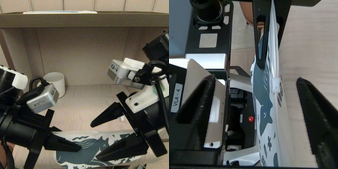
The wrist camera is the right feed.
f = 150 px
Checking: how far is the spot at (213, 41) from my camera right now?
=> 52.4 cm
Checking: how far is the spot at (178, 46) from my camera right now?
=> 114.7 cm
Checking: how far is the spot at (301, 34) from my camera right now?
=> 31.1 cm
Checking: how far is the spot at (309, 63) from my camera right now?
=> 28.7 cm
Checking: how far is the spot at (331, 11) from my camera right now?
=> 32.4 cm
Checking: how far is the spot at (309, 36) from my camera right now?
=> 30.7 cm
